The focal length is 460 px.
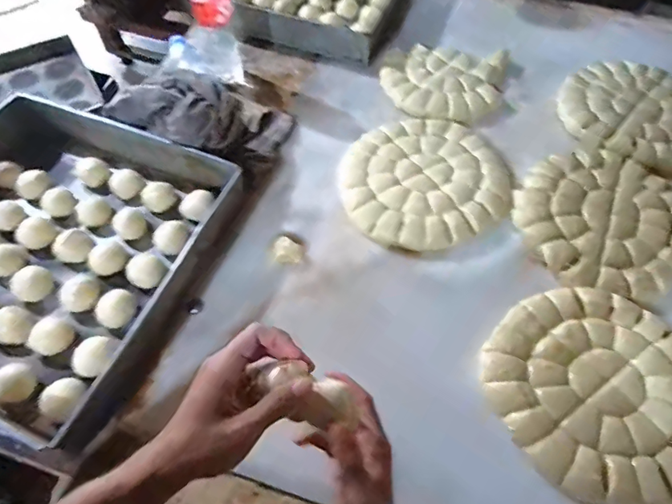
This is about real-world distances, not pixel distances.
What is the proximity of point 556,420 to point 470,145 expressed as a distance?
1.451 ft

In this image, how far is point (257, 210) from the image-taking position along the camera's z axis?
2.329 feet

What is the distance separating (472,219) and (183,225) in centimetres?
43.0

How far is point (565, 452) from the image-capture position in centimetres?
51.3

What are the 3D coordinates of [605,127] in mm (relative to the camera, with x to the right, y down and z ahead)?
(468, -216, 795)

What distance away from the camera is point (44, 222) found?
663mm

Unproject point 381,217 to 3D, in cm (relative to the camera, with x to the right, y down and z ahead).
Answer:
(6.7, -5.2, 68.3)

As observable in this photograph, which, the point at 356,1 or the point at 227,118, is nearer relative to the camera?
the point at 227,118

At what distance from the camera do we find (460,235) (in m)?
0.683

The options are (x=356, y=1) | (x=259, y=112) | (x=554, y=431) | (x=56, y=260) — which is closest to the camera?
(x=554, y=431)

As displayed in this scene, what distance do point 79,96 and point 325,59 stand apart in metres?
1.119

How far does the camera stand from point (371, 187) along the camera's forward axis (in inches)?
28.13

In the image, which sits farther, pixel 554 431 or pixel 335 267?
pixel 335 267

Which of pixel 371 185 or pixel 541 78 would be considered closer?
pixel 371 185

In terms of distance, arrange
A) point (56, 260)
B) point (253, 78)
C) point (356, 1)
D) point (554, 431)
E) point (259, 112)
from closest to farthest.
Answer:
point (554, 431) < point (56, 260) < point (259, 112) < point (253, 78) < point (356, 1)

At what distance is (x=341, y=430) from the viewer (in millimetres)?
357

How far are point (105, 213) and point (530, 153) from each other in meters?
0.844

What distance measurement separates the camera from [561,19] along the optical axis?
102.0 cm

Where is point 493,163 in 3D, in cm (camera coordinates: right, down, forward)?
(25.9, -14.6, 75.2)

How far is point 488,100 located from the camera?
0.845 meters

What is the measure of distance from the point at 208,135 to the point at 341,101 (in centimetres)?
27.6

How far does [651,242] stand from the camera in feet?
2.207

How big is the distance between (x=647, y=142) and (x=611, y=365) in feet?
1.413
